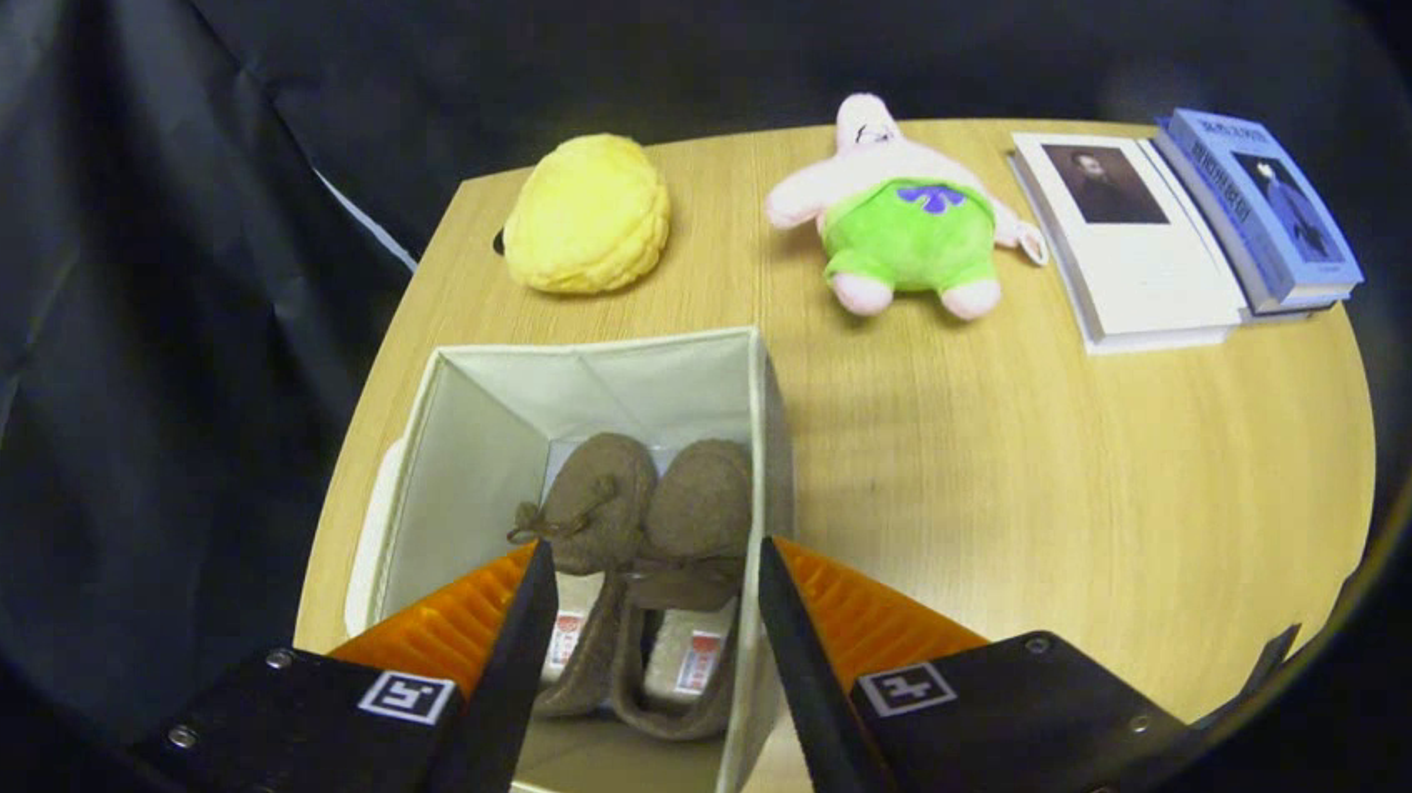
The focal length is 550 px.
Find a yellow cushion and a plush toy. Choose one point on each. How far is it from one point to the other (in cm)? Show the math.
Yellow cushion: pixel (589, 214), depth ≈ 44.5 cm
Plush toy: pixel (904, 210), depth ≈ 34.4 cm
Gap across the image ≈ 22.8 cm
Depth gap = 44.5 − 34.4 = 10.1 cm
Total distance = √(gap across the image² + depth gap²) = √(22.8² + 10.1²) = 24.9 cm
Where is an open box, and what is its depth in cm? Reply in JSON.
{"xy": [507, 413], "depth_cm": 35.5}
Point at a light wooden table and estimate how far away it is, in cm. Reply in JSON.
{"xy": [1074, 487], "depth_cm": 28.8}
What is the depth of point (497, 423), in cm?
34.3
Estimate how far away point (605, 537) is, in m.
0.306
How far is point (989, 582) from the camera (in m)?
0.275
